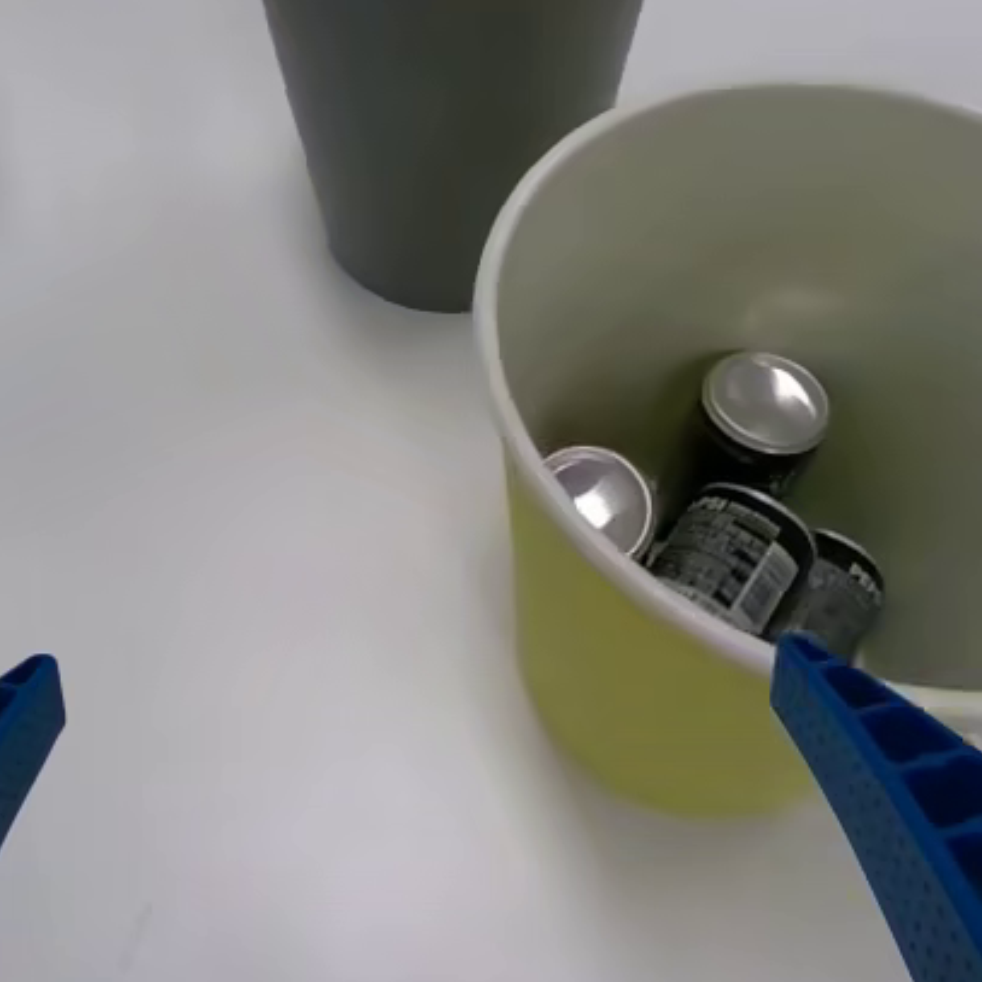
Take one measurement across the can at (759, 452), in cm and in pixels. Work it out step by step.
Actual span ≈ 4.5 cm
Opposite edges: (690, 426), (799, 467)
Span in the image = sqrt((799 - 690)^2 + (467 - 426)^2) = 116 px
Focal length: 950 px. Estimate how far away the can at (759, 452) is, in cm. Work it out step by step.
Depth = focal length * actual span / span in the image = 950 * 4.5 / 116 = 36.9 cm
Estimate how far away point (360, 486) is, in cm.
48.2
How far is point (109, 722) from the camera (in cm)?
41.3
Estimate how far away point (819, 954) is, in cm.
36.2
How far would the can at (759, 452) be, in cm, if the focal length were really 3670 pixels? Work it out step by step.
Depth = focal length * actual span / span in the image = 3670 * 4.5 / 116 = 142.4 cm
